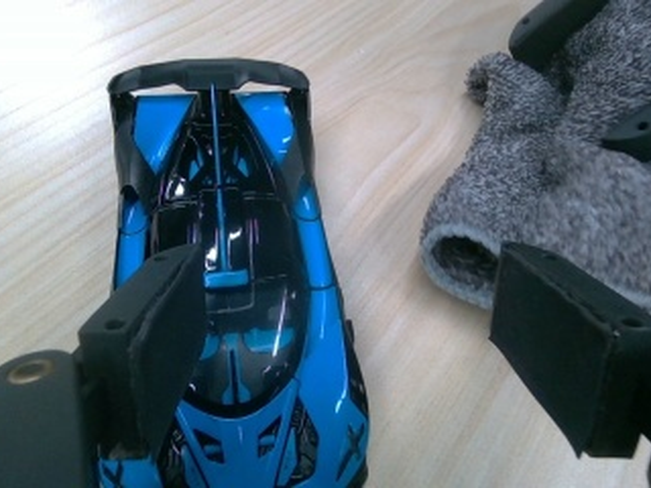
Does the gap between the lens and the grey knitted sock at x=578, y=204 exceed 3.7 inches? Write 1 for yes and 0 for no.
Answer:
1
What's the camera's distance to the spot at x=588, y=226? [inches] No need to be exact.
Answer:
5 inches.
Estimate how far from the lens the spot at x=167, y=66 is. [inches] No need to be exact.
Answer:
6 inches.
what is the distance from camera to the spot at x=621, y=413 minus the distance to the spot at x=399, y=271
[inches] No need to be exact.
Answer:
-4 inches.
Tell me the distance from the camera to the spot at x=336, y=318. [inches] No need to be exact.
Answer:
5 inches.
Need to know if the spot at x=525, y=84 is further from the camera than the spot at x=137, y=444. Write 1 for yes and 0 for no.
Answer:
1
